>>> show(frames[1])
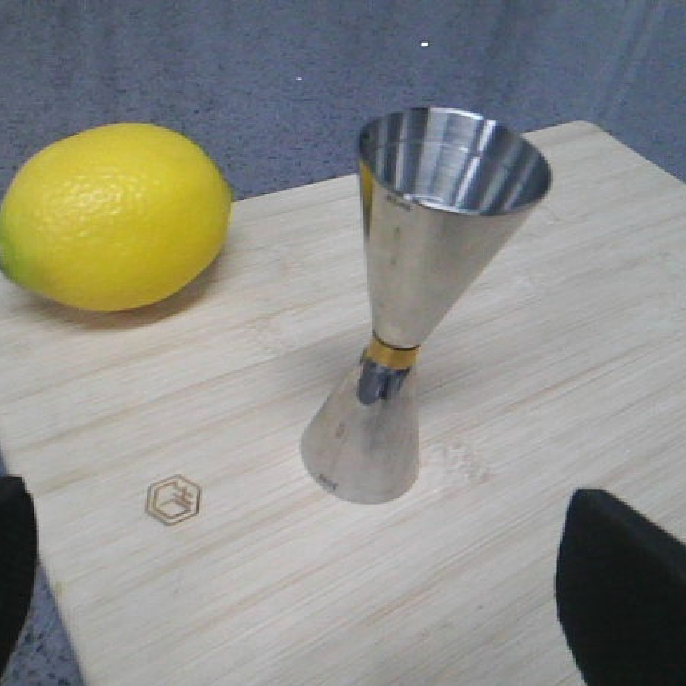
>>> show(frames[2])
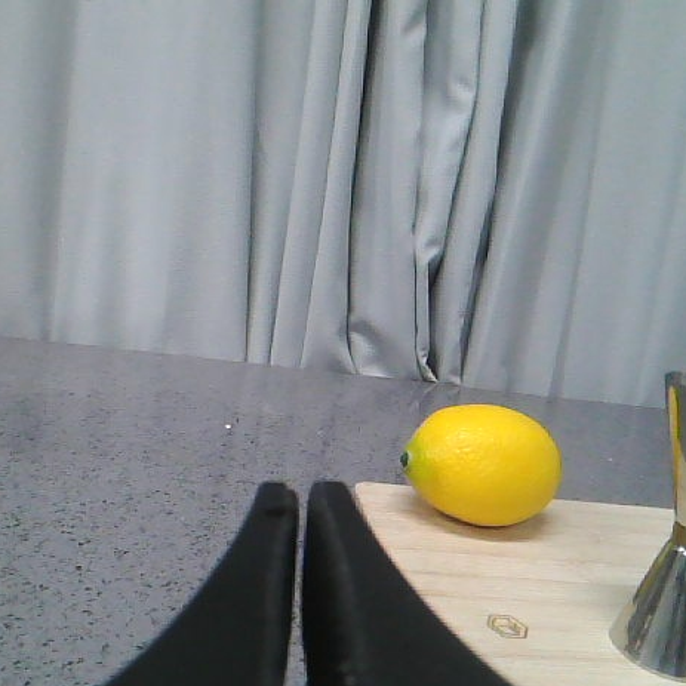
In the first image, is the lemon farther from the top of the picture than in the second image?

no

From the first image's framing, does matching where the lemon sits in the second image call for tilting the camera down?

no

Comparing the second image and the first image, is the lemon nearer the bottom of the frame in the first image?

no

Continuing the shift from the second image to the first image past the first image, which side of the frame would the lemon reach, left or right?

left

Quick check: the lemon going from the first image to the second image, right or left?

right

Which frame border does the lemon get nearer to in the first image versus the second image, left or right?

left

